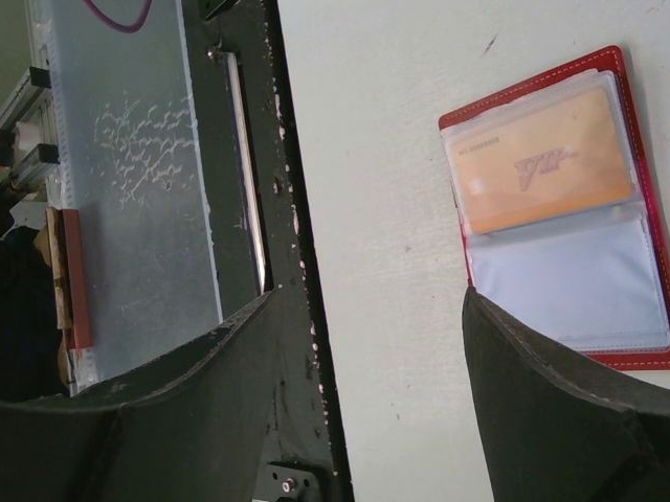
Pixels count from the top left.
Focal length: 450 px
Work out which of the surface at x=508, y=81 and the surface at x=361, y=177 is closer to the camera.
surface at x=508, y=81

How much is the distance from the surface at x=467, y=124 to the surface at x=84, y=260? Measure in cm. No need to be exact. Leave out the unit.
61

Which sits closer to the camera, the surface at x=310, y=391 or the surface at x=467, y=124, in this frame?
surface at x=467, y=124

